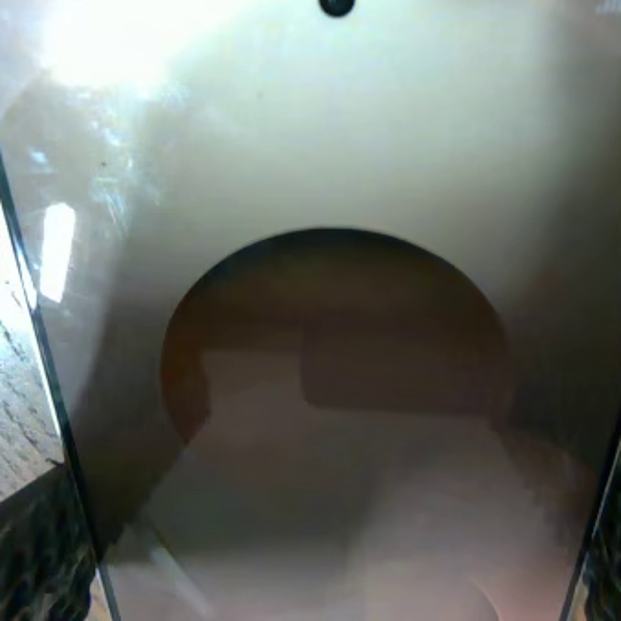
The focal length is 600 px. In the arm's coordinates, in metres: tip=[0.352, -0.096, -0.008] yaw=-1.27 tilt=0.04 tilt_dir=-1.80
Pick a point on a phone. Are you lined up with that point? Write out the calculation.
Phone: pixel (348, 165)
Going straight down, the gripper lands at: (321, 502)
Gap right in the picture ≈ 0.003 m
Gap up in the picture ≈ 0.054 m
Picture right, in the arm's axes = (cos(yaw), sin(yaw)) = (cos(-1.27), sin(-1.27)) = (0.296, -0.955)
Picture up, in the arm's axes = (-sin(yaw), cos(yaw)) = (0.955, 0.296)
Move = gap right * picture right + gap up * picture up = 0.003 * (0.296, -0.955) + 0.054 * (0.955, 0.296) = (0.052, 0.013) m
New position = tip + move = (0.352, -0.096) + (0.052, 0.013) = (0.404, -0.083) m
Length of the move = sqrt(0.052^2 + 0.013^2) = 0.054 m
Lined up (within 0.02 m)? 0.054 >= 0.02, so no
